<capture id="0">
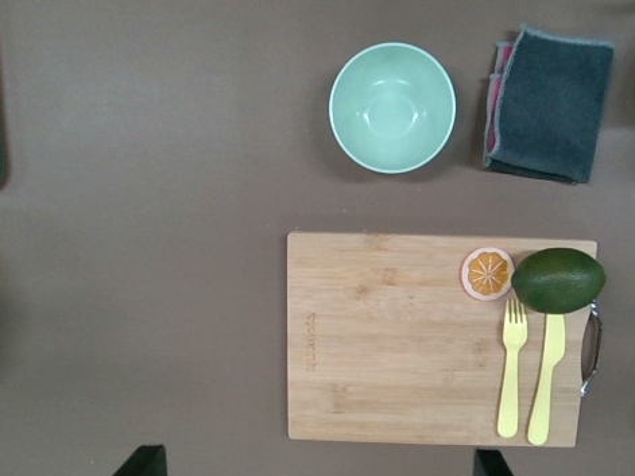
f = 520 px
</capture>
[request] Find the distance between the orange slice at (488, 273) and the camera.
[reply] 54.0 cm
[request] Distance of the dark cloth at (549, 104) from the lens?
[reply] 51.3 cm
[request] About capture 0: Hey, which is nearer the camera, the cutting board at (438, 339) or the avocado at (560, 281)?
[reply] The avocado
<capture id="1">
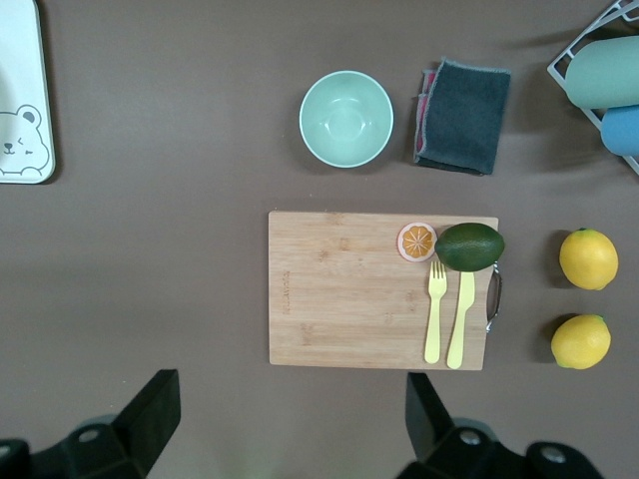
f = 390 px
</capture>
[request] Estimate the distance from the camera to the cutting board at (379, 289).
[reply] 57.2 cm
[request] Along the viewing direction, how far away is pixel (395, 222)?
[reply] 55.3 cm
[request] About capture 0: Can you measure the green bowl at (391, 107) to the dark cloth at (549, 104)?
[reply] 15.8 cm
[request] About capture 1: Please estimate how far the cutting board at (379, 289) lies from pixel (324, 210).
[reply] 14.3 cm
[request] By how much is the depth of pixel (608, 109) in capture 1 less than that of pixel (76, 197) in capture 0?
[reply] 11.4 cm
